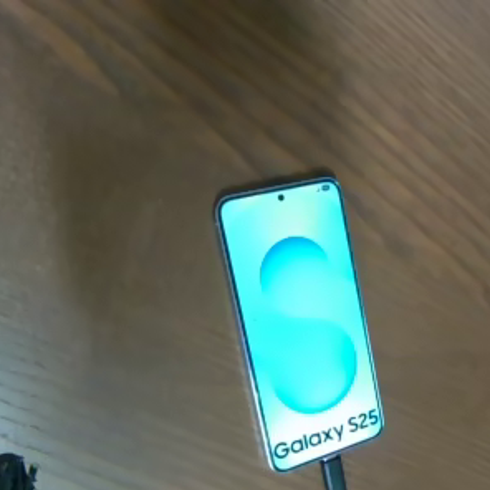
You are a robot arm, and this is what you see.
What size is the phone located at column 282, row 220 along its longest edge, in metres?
Roughly 0.145m.
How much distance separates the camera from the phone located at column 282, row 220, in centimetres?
Roughly 27.2cm.
